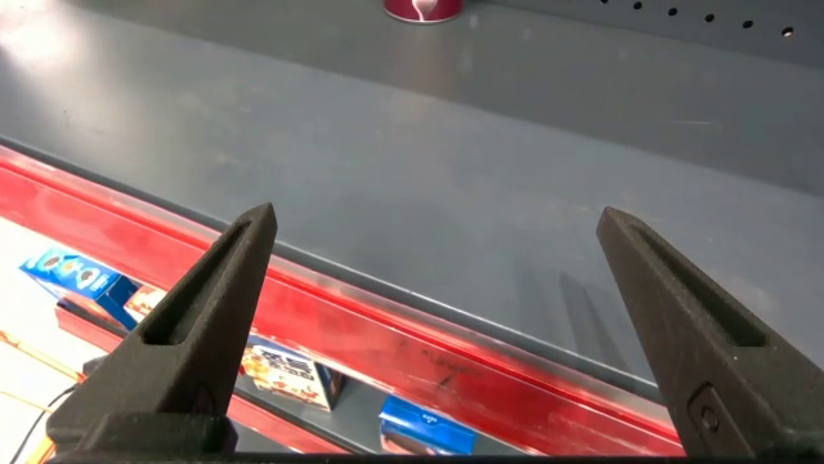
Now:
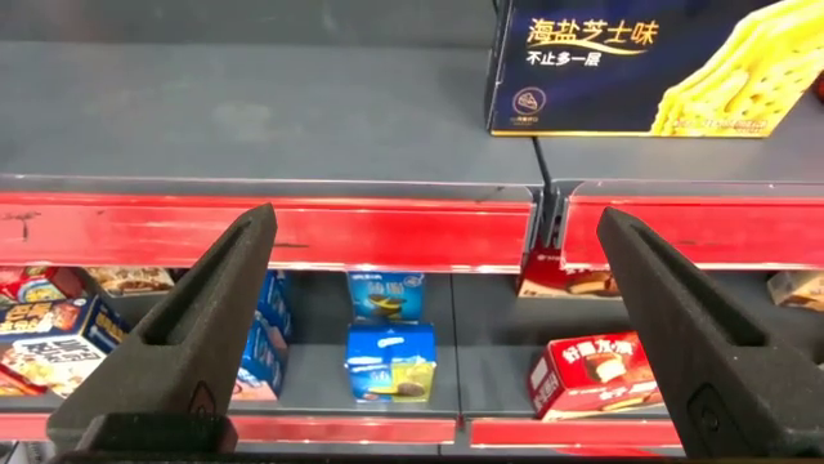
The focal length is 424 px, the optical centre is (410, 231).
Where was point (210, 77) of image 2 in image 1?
[660, 190]
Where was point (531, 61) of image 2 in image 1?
out of view
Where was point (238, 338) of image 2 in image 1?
on the gripper
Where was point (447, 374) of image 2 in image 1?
out of view
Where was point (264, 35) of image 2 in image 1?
[706, 127]
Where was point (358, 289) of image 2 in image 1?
hidden
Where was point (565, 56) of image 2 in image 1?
out of view
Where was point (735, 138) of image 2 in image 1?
out of view
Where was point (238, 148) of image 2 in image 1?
hidden
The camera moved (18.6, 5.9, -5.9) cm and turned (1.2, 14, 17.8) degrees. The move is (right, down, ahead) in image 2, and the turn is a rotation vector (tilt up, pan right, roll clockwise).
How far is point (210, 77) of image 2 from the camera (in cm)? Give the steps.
Match in image 1: (660, 190)
Lens distortion: small
Without the rotation = (660, 190) rotated by (-1.2, -14, -17.8) degrees = (517, 150)
Disparity in x = 517 - 210 = 307 px
Pixels from centre = 517 - 410 = 107 px
Depth = (focal length × move right - pixels from centre × move ahead) / disparity = (424 × 18.6 - 107 × (-5.9)) / 307 = (7886.4 - (-631.3)) / 307 = 8517.7 / 307 = 27.7 cm
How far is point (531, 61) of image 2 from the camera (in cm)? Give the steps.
Match in image 1: out of view, so can't triangulate
Depth by eye ≈ 20.7 cm
